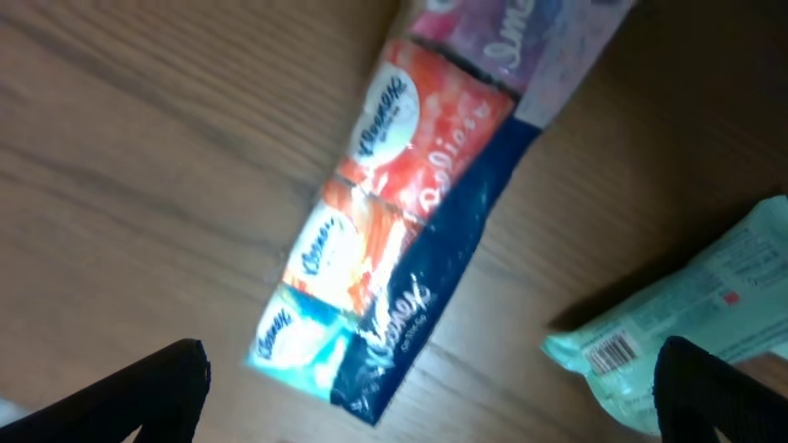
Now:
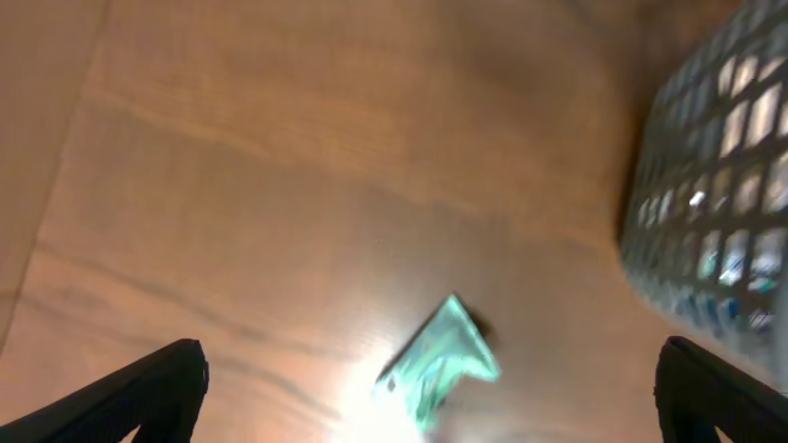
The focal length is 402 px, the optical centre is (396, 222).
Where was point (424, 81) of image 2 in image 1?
out of view
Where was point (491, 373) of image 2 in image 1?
out of view
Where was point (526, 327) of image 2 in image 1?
out of view
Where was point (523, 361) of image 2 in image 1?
out of view
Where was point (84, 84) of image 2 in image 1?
out of view
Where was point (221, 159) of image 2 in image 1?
out of view
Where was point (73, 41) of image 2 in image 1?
out of view
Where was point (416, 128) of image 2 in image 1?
out of view
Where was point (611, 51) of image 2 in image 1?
out of view
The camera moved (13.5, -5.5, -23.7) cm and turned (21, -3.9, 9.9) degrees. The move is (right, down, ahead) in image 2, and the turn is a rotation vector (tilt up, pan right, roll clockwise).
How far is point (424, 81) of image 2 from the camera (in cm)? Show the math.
Match in image 1: out of view, so can't triangulate
Depth ≈ 43.1 cm
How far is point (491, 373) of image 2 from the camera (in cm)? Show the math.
Match in image 1: out of view, so can't triangulate
Depth ≈ 36.5 cm
